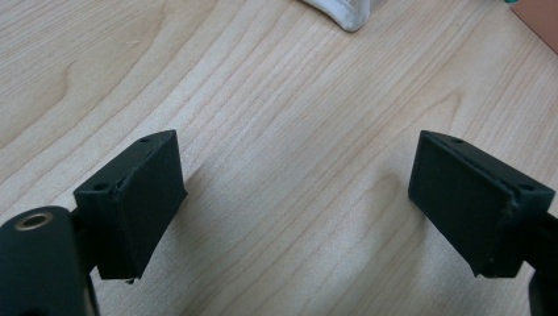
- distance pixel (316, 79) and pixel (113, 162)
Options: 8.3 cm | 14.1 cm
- 8.3 cm
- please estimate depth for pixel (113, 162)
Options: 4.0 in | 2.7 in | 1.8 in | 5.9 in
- 2.7 in
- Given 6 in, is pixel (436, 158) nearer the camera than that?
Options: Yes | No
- Yes
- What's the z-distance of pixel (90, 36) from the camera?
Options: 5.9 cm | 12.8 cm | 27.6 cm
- 12.8 cm
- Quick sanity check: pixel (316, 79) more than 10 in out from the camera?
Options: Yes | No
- No
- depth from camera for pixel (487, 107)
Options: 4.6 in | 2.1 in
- 4.6 in
